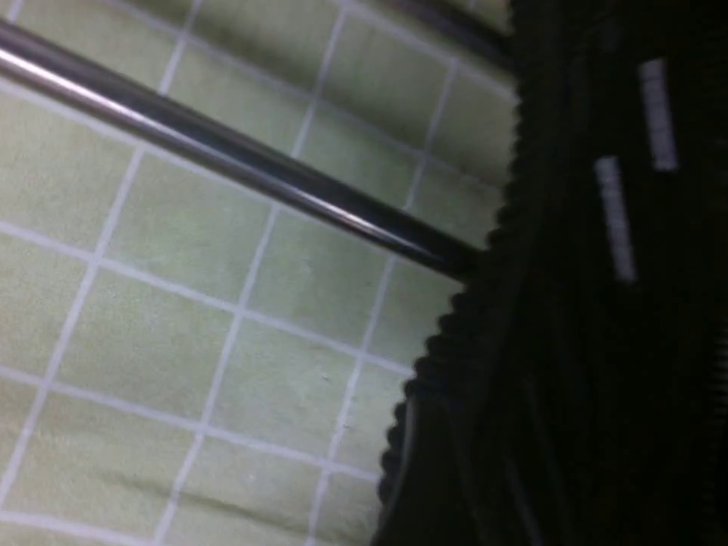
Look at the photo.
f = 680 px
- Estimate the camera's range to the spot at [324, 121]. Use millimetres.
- It's about 246 mm away.
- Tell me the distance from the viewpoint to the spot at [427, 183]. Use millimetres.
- 263 mm, roughly.
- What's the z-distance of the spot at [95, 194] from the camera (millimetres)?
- The camera is 210 mm from the spot at [95, 194].
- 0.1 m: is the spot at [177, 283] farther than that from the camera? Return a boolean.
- True
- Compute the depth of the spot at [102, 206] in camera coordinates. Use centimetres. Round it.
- The depth is 21 cm.
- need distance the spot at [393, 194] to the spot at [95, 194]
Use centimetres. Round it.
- Around 11 cm.
